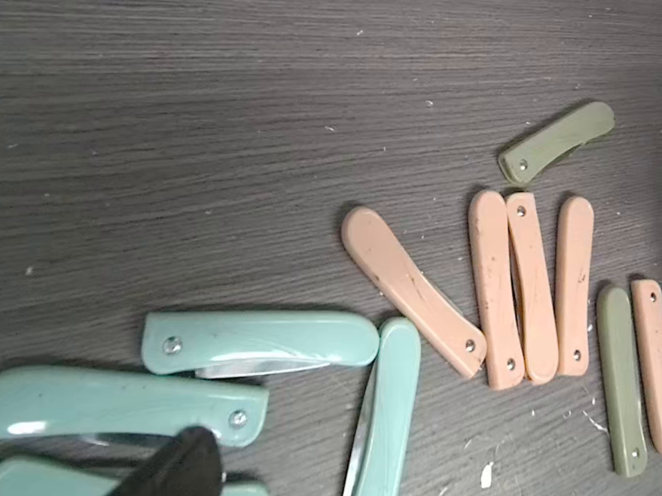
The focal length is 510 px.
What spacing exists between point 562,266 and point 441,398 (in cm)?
10.3

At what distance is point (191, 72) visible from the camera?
0.25m

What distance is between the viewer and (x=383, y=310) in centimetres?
26.2

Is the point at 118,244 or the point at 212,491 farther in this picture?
the point at 118,244

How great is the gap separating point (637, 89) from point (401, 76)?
196 mm

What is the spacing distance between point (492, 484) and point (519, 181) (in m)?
0.15

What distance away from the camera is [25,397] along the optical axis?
0.22m

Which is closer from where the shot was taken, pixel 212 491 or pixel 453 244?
pixel 212 491

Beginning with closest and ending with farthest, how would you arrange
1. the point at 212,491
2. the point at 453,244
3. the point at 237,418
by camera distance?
the point at 212,491
the point at 237,418
the point at 453,244

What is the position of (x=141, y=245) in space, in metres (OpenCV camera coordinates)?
(-0.075, -0.003, 0.239)

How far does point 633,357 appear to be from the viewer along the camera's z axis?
0.29m

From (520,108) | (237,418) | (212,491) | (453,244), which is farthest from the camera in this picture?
(520,108)

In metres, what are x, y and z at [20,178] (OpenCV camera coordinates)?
(-0.118, -0.029, 0.232)

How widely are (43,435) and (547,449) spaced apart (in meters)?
0.23

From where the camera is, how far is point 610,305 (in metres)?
0.29

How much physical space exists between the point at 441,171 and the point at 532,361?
0.11 metres

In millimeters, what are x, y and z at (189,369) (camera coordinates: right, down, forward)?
(-54, 45, 235)

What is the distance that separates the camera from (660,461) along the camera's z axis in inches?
11.59

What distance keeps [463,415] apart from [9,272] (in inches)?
8.08

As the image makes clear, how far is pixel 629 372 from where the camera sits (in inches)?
11.32

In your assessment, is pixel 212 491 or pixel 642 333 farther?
pixel 642 333

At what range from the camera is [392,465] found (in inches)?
9.64

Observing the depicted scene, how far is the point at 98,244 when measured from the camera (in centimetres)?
23.5
